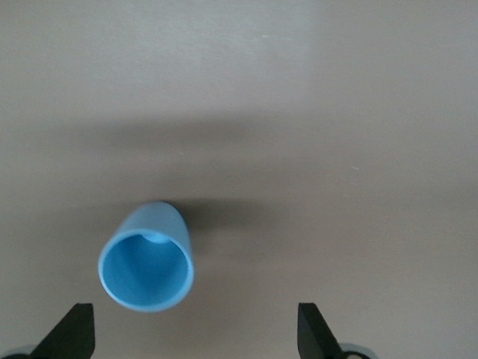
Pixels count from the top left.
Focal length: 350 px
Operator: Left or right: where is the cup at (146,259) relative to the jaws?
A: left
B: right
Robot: A
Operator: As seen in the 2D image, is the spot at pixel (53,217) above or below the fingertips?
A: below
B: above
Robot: B
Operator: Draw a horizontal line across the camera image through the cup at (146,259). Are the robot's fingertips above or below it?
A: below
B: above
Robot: A
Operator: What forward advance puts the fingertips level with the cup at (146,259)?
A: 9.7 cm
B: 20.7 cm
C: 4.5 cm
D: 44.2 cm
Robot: B
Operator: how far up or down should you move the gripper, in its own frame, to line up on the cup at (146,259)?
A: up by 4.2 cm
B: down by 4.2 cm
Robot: B
